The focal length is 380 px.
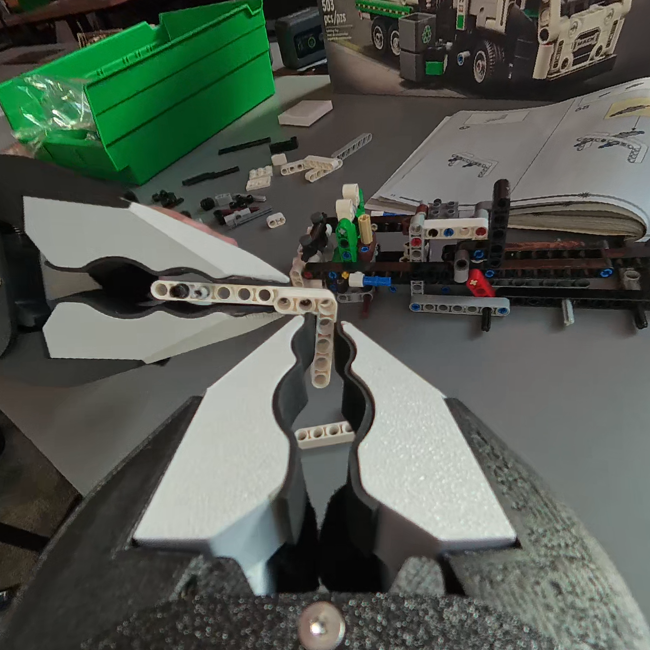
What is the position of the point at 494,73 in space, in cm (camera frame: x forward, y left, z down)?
(40.9, -17.0, -24.6)

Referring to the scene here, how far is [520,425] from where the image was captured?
0.565 ft

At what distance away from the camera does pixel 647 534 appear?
0.133m

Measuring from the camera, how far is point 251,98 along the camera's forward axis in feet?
1.836

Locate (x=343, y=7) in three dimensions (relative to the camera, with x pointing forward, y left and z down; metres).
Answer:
(0.468, -0.021, -0.348)

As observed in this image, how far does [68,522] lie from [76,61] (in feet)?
2.213

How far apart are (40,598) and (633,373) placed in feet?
0.745

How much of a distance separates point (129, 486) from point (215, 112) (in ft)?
1.792

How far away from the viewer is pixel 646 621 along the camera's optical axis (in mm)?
116

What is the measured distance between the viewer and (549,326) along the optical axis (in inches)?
8.19

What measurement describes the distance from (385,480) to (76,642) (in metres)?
0.052

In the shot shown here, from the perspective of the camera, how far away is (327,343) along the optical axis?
0.151 meters

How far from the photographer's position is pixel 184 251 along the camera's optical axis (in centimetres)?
14.9

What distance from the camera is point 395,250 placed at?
0.283 metres

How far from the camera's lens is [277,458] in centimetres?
7.6

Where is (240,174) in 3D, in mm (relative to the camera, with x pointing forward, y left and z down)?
(429, 89, -156)
